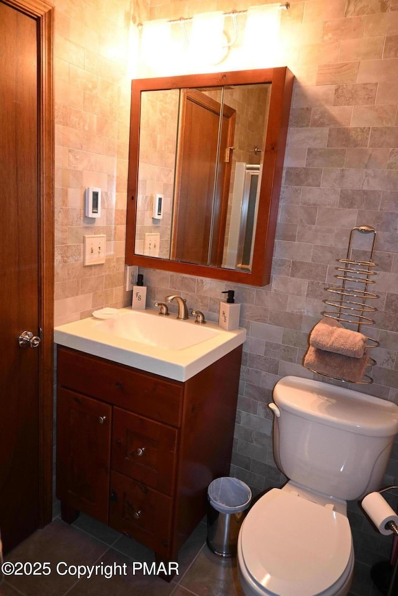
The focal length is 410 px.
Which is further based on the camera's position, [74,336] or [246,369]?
[246,369]

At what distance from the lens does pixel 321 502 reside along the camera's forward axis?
1557 millimetres

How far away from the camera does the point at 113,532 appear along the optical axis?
1.86 meters

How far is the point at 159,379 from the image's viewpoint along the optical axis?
1.49 m

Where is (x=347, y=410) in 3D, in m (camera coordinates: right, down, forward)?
(0.58, 0.43, 1.57)

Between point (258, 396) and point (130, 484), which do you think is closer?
point (130, 484)

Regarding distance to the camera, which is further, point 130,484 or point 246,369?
point 246,369

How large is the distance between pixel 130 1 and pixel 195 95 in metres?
0.51

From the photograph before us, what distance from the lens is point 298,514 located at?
142cm

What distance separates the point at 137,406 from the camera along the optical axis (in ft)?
5.11

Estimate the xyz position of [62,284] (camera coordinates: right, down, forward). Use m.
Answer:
(-0.58, -0.06, 1.72)

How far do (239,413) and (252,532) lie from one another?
2.29 ft

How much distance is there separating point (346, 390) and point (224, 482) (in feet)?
2.37

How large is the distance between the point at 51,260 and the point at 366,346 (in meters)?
1.25

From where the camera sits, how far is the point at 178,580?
165cm

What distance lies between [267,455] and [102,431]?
820 millimetres

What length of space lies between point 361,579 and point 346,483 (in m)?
0.55

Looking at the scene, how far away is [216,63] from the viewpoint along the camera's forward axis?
1.80 meters

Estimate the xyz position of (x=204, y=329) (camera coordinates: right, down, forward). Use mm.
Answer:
(27, 148, 1879)

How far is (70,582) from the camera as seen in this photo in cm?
159

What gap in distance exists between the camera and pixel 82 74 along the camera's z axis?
1.63 metres
